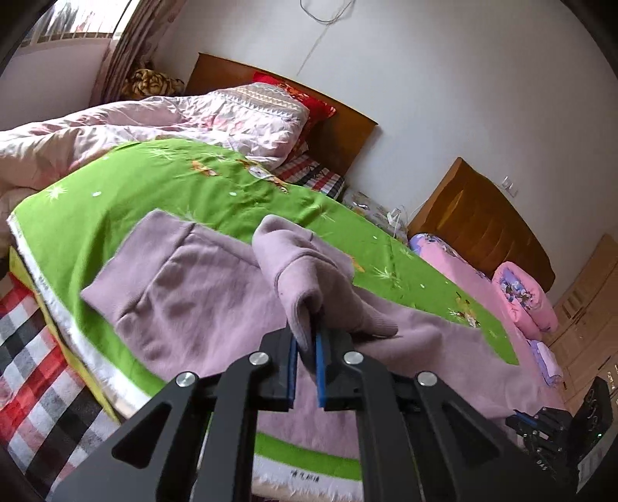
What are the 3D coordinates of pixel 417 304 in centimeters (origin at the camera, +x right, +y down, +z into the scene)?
(20.3, 9.3, 39.9)

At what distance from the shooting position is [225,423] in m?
0.046

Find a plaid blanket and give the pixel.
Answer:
(35, 348)

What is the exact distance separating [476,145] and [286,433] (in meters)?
1.941

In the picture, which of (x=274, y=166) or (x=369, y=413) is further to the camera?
(x=274, y=166)

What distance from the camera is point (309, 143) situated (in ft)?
5.082

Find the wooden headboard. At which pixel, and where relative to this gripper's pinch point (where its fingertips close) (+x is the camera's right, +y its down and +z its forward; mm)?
(348,131), offset (278, -871, 1330)

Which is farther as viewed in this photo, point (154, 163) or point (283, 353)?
point (154, 163)

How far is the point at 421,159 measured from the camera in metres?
1.466

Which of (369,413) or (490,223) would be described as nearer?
(369,413)

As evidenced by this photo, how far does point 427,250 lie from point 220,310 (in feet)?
4.470

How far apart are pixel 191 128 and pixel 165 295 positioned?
1027 millimetres

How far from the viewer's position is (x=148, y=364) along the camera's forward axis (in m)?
0.130

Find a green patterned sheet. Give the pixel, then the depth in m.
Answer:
(155,182), 0.264 m

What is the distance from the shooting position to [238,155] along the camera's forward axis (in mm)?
456

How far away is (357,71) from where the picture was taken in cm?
125.7

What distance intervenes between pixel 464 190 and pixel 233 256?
67.07 inches

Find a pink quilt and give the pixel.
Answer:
(174, 124)

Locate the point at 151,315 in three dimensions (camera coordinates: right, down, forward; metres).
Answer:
(-0.124, 0.049, 0.155)

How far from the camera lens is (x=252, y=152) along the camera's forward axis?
928 mm

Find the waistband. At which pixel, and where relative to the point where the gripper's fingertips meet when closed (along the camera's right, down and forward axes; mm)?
[128, 270], offset (-161, -20, 39)

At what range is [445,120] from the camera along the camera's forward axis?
1274 mm
